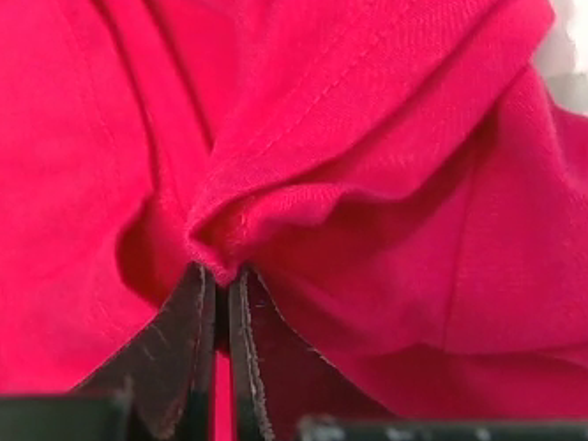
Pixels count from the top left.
- I'd like the distance from the camera to the surface at (105, 210).
- 19.9 centimetres
- Estimate the camera's range to the surface at (9, 129).
- 21.9 centimetres
- What margin of depth does the surface at (366, 351) have over the surface at (161, 321)?
- 4.8 centimetres
- Quick one: depth of the surface at (445, 196)?
- 15.1 centimetres
- In the actual world, the surface at (105, 210) is how far from the surface at (322, 89)?
- 8.8 centimetres
- how far between the surface at (366, 351) and the surface at (228, 272)
- 3.9 centimetres
